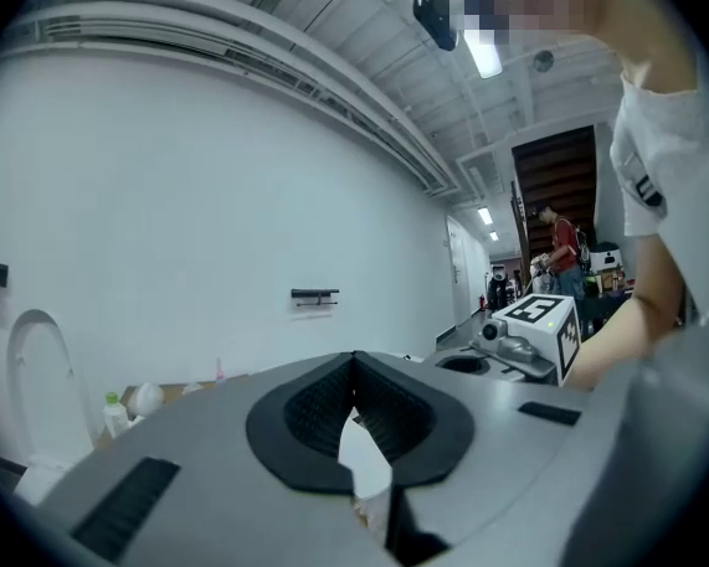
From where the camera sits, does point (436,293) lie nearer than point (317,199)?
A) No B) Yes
A
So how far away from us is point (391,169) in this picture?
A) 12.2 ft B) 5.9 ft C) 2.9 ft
B
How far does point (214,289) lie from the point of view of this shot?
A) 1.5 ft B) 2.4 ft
B
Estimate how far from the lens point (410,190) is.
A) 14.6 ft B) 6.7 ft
B
